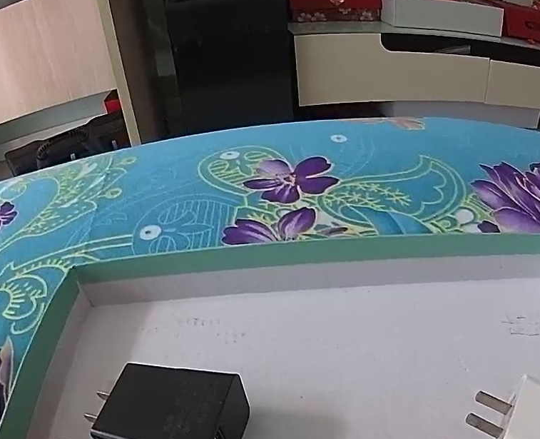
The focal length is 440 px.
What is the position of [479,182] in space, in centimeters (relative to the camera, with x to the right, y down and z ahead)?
(16.0, -3.6, 31.0)

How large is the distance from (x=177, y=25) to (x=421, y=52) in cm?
71.4

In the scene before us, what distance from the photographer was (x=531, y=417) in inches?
5.13

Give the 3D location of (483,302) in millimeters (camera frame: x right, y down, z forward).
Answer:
(116, 39, 215)

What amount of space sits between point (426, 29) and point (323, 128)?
1.12 meters

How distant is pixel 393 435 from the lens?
158 millimetres

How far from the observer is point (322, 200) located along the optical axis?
0.30 m

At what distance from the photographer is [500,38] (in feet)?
4.20

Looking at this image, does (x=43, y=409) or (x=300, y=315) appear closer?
(x=43, y=409)

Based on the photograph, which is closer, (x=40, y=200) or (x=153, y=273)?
(x=153, y=273)

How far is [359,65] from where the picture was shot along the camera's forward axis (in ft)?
4.13

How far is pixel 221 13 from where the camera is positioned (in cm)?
110.2

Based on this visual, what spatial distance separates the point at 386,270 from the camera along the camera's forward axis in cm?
22.7

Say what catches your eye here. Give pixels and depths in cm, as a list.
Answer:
- tray (320, 265): 22.6 cm

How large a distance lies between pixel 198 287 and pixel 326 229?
0.09 meters

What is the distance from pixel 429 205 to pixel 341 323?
0.413 feet

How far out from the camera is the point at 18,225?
0.31 meters

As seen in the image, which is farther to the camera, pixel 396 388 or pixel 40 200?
pixel 40 200
